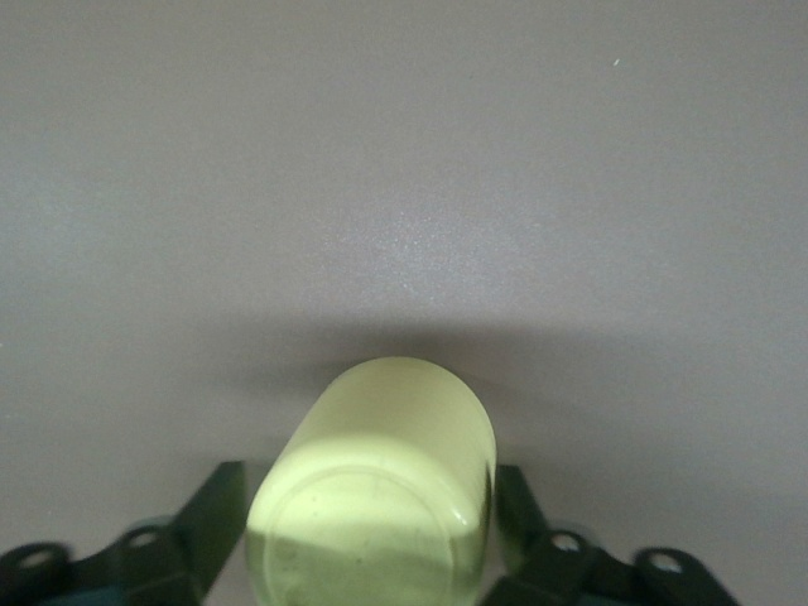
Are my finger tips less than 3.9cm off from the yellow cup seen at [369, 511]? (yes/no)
No
